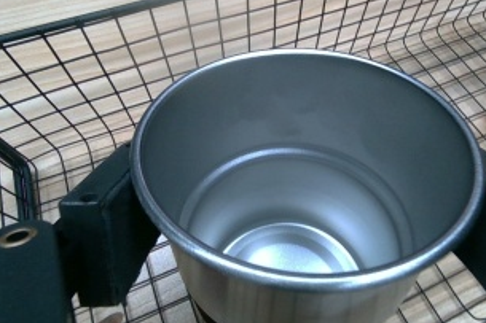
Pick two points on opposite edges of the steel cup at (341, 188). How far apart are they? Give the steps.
Actual span ≈ 6.7 cm
Endpoints: (134, 188), (483, 188)
Apparent span = 483 - 134 = 349 px
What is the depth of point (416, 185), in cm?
9.0
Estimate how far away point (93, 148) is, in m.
0.178
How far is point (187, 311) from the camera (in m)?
0.142
